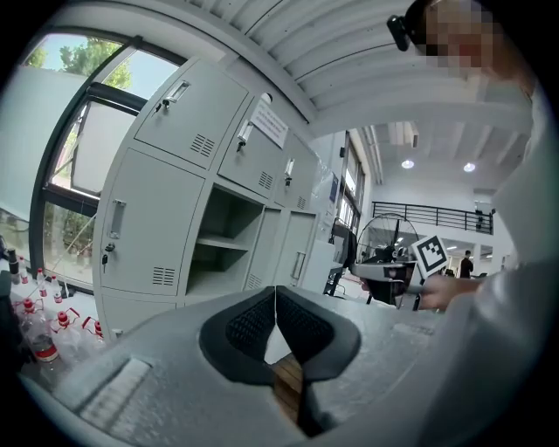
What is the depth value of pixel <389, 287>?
around 214 mm

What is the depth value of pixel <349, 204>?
around 3975 mm

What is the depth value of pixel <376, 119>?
around 999 mm

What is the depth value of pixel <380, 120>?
around 988 mm

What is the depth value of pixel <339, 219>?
around 2341 mm

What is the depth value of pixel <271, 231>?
around 559 mm

